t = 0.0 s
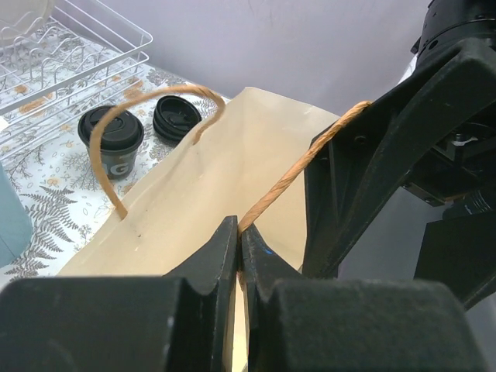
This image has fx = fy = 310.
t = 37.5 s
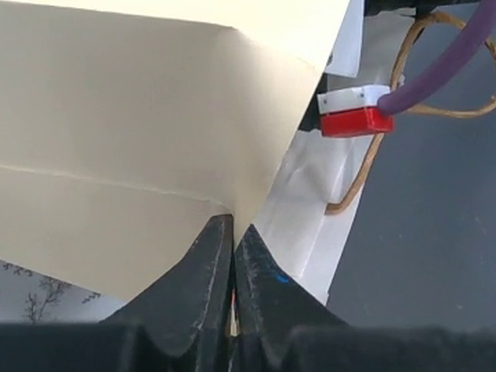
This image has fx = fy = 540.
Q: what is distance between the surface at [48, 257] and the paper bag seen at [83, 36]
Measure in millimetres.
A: approx. 77 mm
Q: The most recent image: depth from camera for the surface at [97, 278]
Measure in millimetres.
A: approx. 166 mm
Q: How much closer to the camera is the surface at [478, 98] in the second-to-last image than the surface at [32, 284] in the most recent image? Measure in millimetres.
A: 222 mm
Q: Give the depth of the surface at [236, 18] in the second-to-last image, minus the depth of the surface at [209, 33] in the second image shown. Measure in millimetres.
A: 507 mm
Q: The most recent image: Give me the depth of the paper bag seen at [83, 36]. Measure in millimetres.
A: approx. 120 mm
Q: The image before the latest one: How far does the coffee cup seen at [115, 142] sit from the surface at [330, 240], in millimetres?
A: approx. 363 mm
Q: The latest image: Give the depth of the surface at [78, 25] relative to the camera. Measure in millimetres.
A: approx. 119 mm
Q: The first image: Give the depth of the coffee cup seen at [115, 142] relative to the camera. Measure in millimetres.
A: approx. 422 mm
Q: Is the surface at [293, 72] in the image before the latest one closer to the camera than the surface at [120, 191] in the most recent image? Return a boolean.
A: false
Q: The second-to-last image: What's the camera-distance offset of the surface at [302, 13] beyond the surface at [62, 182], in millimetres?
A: approx. 108 mm
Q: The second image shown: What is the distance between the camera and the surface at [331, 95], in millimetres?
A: approx. 180 mm
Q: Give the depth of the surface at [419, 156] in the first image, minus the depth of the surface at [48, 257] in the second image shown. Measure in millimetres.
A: -42 mm
